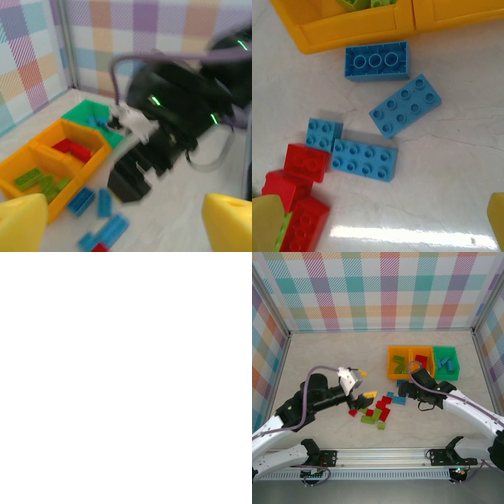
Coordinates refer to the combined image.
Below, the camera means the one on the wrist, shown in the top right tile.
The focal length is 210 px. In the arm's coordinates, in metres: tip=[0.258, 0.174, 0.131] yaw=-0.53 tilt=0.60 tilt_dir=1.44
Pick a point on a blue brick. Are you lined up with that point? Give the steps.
Blue brick: pixel (364, 159)
Where the gripper would land, going straight down: (414, 171)
Offset right in the image: about -0.047 m
Offset up in the image: about 0.013 m
Image right, in the arm's axes = (cos(yaw), sin(yaw)) = (cos(-0.53), sin(-0.53)) = (0.863, -0.506)
Image up, in the arm's axes = (-sin(yaw), cos(yaw)) = (0.506, 0.863)
Move = offset right * image right + offset up * image up = -0.047 * (0.863, -0.506) + 0.013 * (0.506, 0.863) = (-0.034, 0.035) m
Target = tip + move = (0.258, 0.174) + (-0.034, 0.035) = (0.224, 0.209) m
Distance to move = sqrt((-0.034)^2 + 0.035^2) = 0.049 m
Lined up (within 0.02 m)? 0.049 >= 0.02, so no
